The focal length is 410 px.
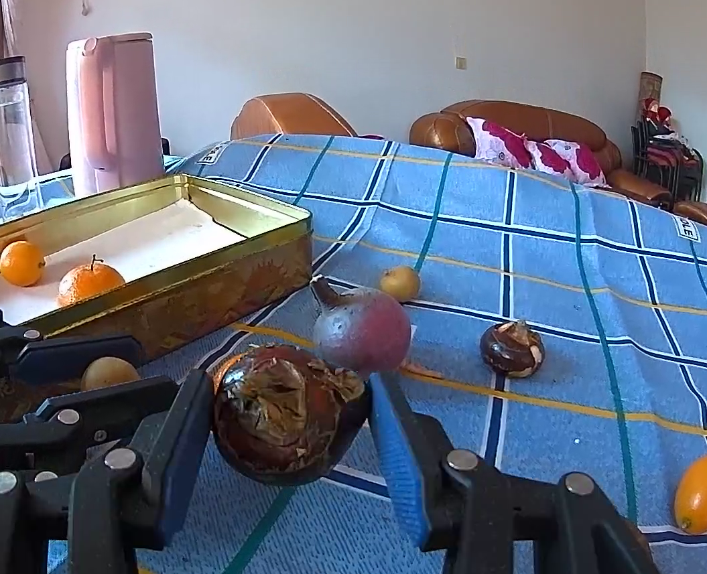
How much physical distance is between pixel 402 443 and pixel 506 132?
264.0cm

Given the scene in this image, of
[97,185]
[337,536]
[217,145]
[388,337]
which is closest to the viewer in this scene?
[337,536]

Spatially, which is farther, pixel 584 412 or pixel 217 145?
pixel 217 145

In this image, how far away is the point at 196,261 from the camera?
217mm

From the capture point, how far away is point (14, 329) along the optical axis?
0.122 m

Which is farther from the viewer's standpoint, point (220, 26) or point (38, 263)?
point (220, 26)

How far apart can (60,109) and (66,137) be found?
0.635ft

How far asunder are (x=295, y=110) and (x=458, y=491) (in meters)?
1.515

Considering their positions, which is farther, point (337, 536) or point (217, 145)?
point (217, 145)

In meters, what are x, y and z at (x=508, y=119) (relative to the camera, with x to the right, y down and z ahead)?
(1.152, -1.168, 2.631)

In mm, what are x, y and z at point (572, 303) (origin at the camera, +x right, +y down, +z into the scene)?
(180, 14, 302)

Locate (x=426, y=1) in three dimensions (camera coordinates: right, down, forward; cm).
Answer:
(58.6, -194.1, 231.0)

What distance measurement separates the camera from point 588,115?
10.181 feet

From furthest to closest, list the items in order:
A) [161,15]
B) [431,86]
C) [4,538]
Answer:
1. [431,86]
2. [161,15]
3. [4,538]

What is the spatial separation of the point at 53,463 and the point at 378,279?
0.858 feet

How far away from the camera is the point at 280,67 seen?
226.8 centimetres

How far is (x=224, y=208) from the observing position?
0.367 m

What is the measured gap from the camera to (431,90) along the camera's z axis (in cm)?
263.4

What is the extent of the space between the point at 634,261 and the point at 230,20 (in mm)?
2508

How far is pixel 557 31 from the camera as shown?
2.678m

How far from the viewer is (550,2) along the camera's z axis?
8.320 feet

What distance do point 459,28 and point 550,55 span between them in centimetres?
94.2

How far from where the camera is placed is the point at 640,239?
36.2 cm
